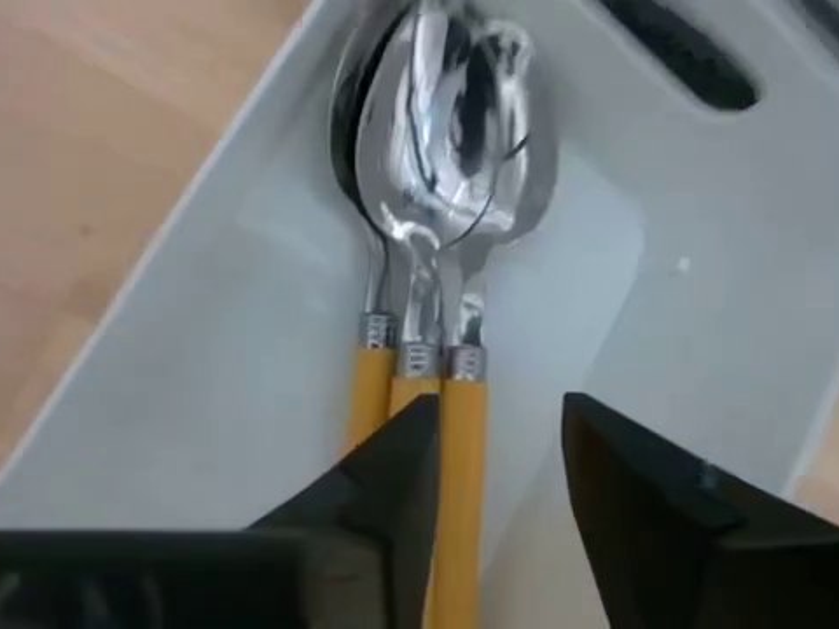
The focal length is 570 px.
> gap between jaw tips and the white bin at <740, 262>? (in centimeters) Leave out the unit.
9.2
